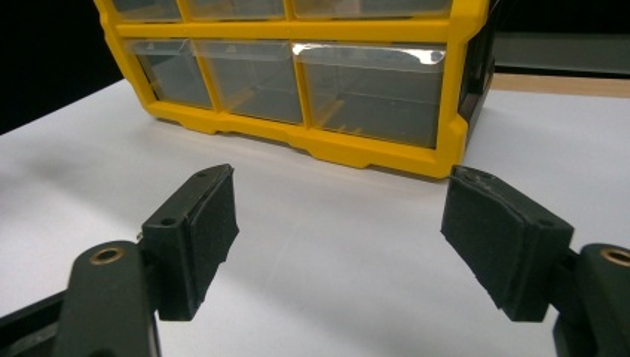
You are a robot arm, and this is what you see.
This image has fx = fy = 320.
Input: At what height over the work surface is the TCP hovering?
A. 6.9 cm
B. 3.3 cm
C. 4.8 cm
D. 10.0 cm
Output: D
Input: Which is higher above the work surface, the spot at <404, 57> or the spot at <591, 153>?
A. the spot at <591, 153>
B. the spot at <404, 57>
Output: B
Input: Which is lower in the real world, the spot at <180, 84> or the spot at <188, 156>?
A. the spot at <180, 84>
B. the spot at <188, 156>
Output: B
